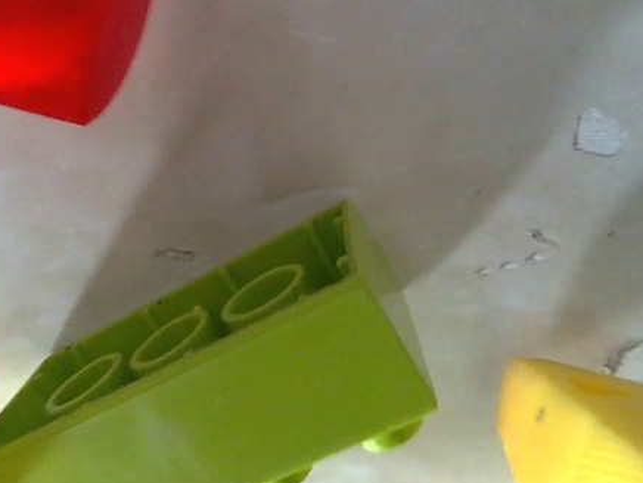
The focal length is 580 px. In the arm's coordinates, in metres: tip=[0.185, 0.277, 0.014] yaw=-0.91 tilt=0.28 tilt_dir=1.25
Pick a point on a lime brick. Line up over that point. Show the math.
Lime brick: at (211, 414)
Going straight down, the gripper lands at: (246, 388)
Offset right in the picture ≈ -0.003 m
Offset up in the picture ≈ 0.006 m, after correcting for the viewing angle (in raw pixels, the point is below the landing spot)
Picture right, in the arm's axes = (cos(yaw), sin(yaw)) = (cos(-0.91), sin(-0.91)) = (0.614, -0.790)
Picture up, in the arm's axes = (-sin(yaw), cos(yaw)) = (0.790, 0.614)
Move = offset right × picture right + offset up × picture up = -0.003 × (0.614, -0.790) + 0.006 × (0.790, 0.614) = (0.003, 0.006) m
Goal = tip + move = (0.185, 0.277) + (0.003, 0.006) = (0.188, 0.283) m
Distance to move = √(0.003² + 0.006²) = 0.007 m
Lined up before the move (within 0.02 m)? 0.007 < 0.02, so yes
